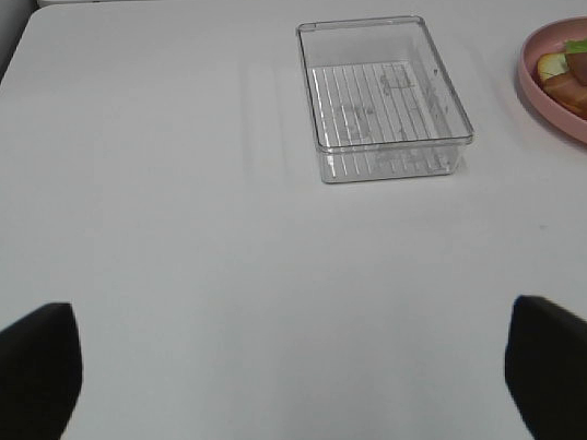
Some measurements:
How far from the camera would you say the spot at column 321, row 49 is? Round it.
23 in
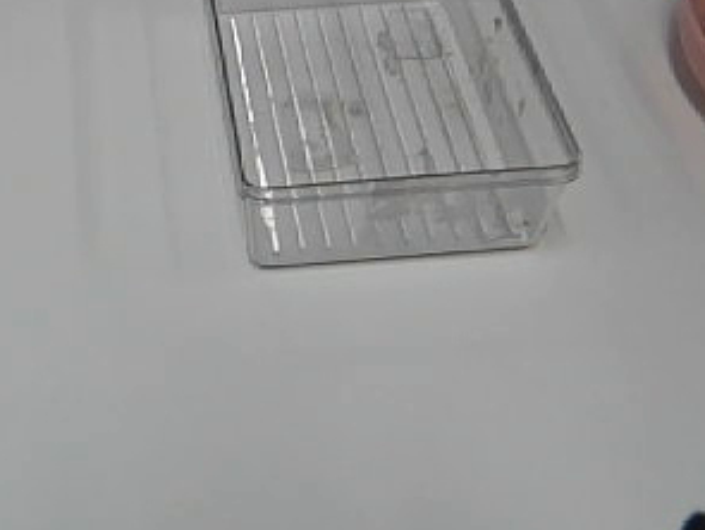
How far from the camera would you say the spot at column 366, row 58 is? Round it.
23 in
